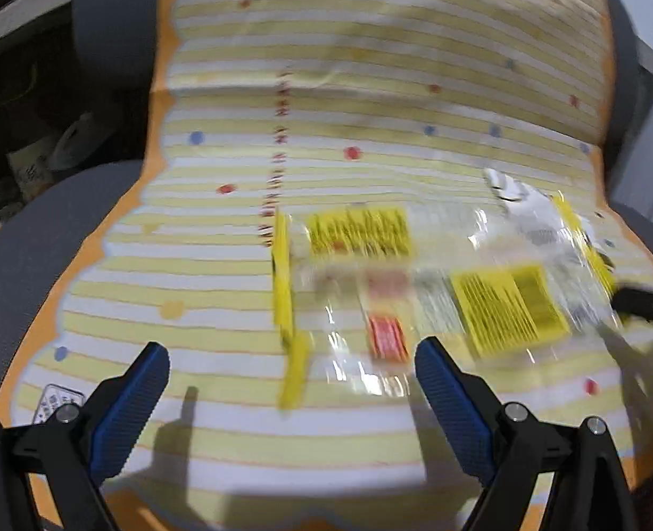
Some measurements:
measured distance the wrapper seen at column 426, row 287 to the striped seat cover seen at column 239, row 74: 10in.
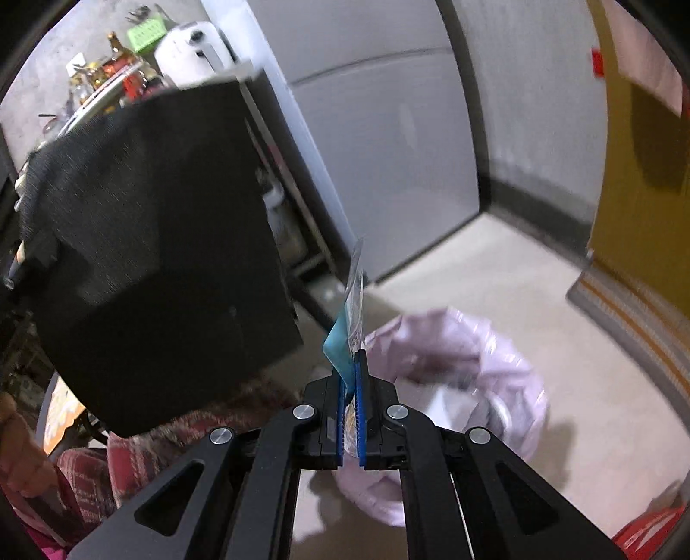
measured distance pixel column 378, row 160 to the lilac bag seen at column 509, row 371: 21in.
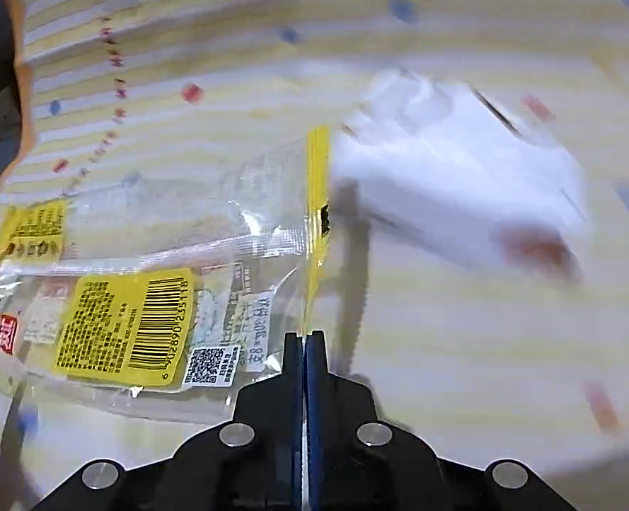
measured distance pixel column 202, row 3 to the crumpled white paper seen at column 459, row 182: 9in.
